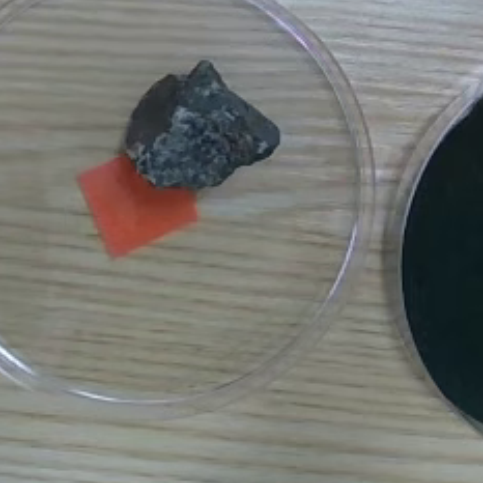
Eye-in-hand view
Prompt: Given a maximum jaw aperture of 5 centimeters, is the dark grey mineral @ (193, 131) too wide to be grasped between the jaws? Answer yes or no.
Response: No

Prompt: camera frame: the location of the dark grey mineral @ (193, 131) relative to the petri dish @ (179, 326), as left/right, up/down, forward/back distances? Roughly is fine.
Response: Right 0 centimeters; up 4 centimeters; back 1 centimeter

